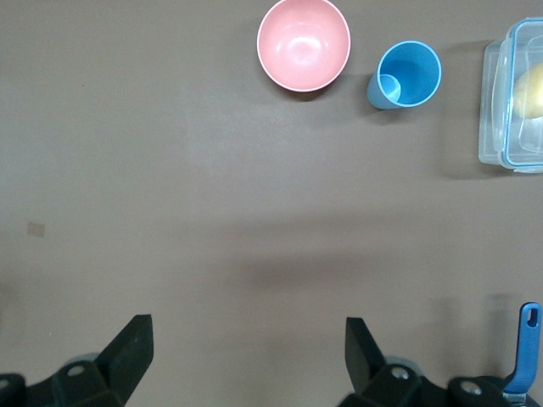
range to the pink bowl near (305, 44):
512 mm
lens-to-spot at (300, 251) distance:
565 mm
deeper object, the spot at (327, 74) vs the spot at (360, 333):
the spot at (327, 74)
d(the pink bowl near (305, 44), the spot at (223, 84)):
144 mm
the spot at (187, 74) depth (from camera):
533 mm
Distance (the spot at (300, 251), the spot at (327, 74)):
289 mm
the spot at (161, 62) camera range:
532 mm
